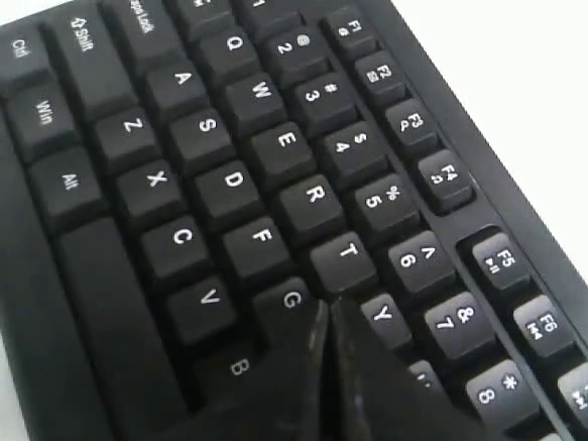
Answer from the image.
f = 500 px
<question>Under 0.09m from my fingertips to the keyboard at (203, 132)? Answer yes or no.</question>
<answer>Yes.</answer>
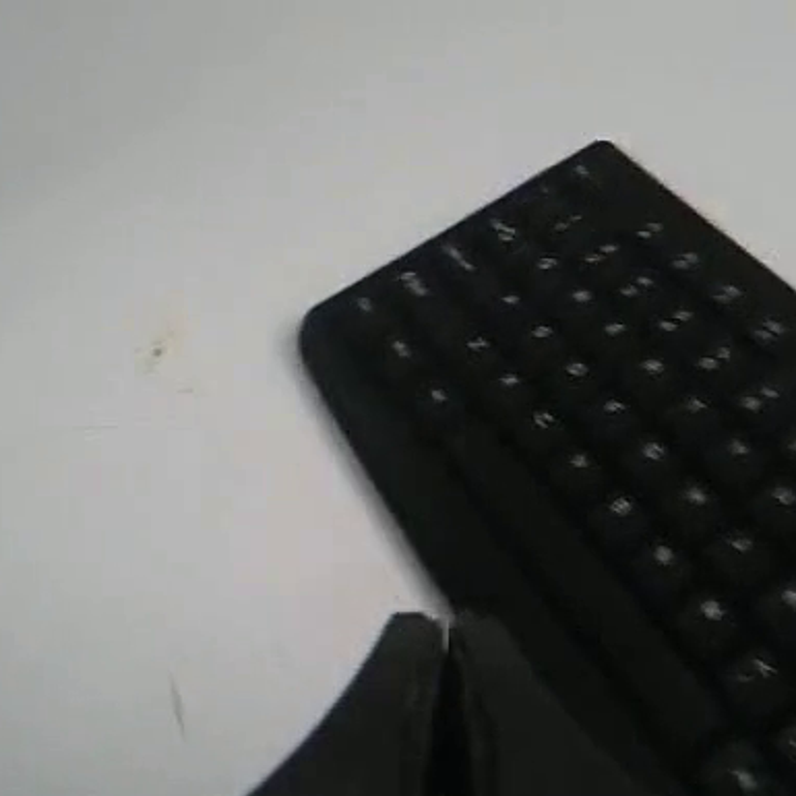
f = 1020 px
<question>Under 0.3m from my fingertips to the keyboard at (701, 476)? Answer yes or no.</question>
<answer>Yes.</answer>
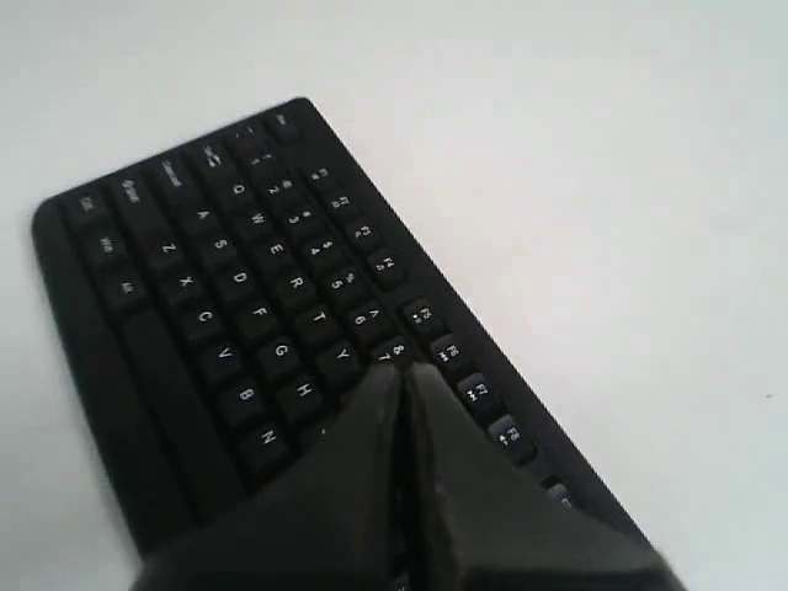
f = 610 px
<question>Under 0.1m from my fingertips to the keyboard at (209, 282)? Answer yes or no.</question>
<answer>No.</answer>
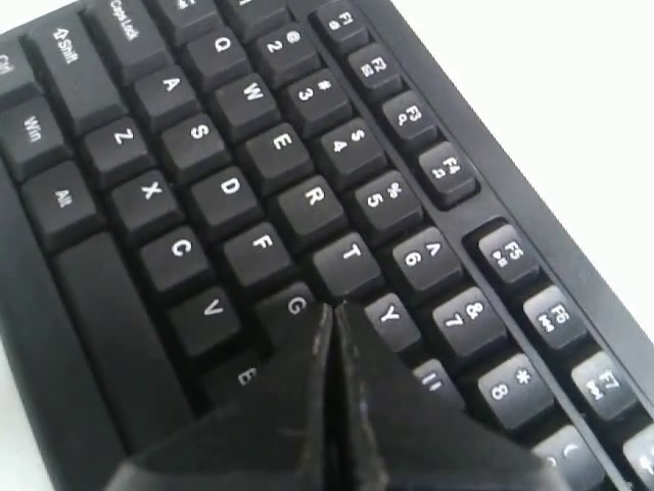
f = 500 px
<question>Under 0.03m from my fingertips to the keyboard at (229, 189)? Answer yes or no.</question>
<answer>No.</answer>
